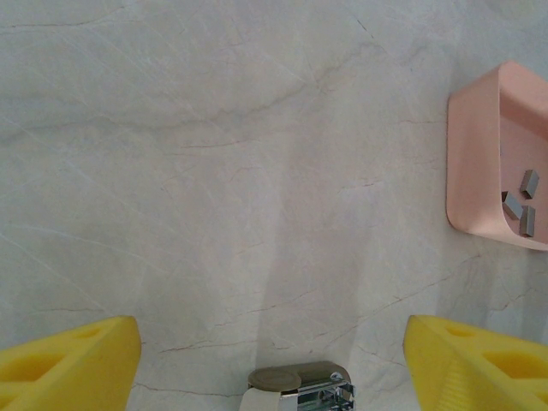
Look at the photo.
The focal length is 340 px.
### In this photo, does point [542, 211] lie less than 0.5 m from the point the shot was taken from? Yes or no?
yes

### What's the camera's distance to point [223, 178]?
18 cm

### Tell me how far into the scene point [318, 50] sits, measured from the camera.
22 cm

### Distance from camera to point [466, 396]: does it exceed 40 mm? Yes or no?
yes

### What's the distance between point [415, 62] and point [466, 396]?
26 cm

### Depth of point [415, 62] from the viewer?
26 cm

